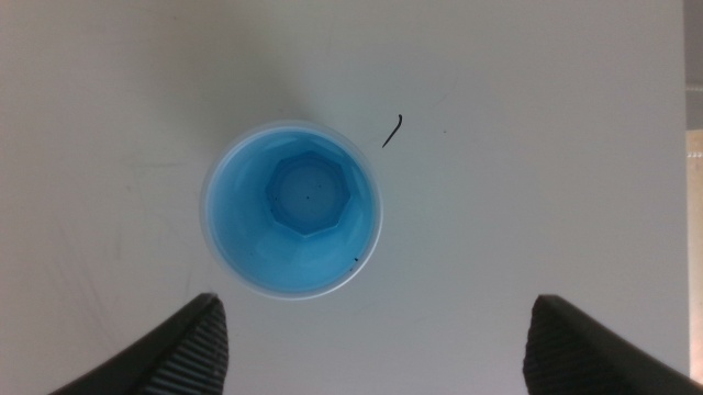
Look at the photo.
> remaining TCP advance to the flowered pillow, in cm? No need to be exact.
I can't spot any flowered pillow.
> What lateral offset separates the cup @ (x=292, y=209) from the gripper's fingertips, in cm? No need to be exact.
Just about 4 centimeters left.
